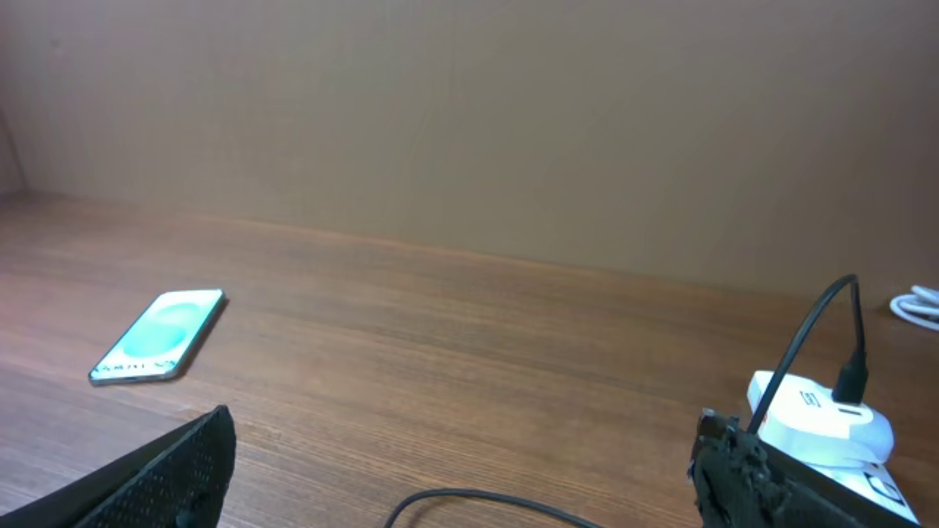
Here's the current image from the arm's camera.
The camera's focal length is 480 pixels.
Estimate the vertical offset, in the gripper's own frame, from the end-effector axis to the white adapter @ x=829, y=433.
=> down by 14.2 cm
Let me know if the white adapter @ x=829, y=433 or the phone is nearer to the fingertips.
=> white adapter
